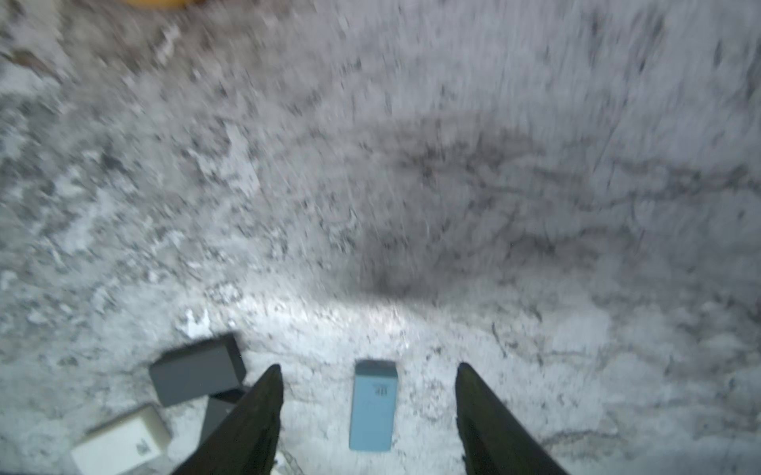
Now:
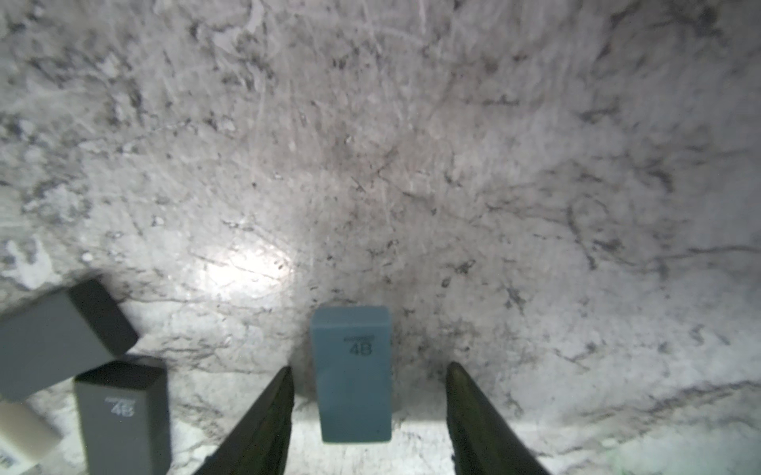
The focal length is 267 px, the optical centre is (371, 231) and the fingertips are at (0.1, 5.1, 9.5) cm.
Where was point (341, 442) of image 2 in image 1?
[360, 450]
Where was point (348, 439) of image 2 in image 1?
[364, 448]
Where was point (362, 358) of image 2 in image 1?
[381, 397]
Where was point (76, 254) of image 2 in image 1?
[225, 321]
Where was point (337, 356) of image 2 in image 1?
[366, 395]
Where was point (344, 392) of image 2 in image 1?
[367, 417]
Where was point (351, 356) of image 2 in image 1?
[375, 396]
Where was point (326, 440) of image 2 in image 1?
[351, 448]
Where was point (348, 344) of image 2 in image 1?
[374, 388]
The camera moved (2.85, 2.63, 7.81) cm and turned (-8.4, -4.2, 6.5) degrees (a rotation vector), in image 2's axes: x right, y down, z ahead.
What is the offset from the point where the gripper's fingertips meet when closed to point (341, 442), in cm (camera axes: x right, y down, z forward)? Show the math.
Same point in image 1: (360, 450)
Lens distortion: small
With the camera's turn undone = (360, 450) rotated by (8.4, 4.2, -6.5) degrees = (400, 391)
Parallax in x = 400 - 341 = 59 px
Pixels from centre = 400 - 371 = 29 px
Depth = (focal length · move right - pixels from centre · move ahead) / parallax = (267 · 2.85 - 29 · 7.81) / 59 = (760.95 - 226.49) / 59 = 534.46 / 59 = 9.1 cm
Right of the camera ≈ -1.0 cm
Down from the camera ≈ 6.7 cm
From the fingertips = (right, down, depth) - fingertips = (-1.0, 6.7, 9.1) - (0.1, 5.1, 9.5) = (-1.1, 1.6, -0.4) cm
Would the fingertips close on that exact spot? maybe
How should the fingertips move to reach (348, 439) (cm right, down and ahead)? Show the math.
Same point in image 1: (364, 448)
Lens distortion: small
With the camera's turn undone = (364, 448) rotated by (8.4, 4.2, -6.5) degrees = (404, 389)
Parallax in x = 404 - 348 = 56 px
Pixels from centre = 404 - 371 = 33 px
Depth = (focal length · move right - pixels from centre · move ahead) / parallax = (267 · 2.85 - 33 · 7.81) / 56 = (760.95 - 257.73) / 56 = 503.22 / 56 = 9.0 cm
Right of the camera ≈ -0.8 cm
Down from the camera ≈ 6.6 cm
From the fingertips = (right, down, depth) - fingertips = (-0.8, 6.6, 9.0) - (0.1, 5.1, 9.5) = (-0.9, 1.5, -0.5) cm
Would the fingertips close on that exact spot? maybe
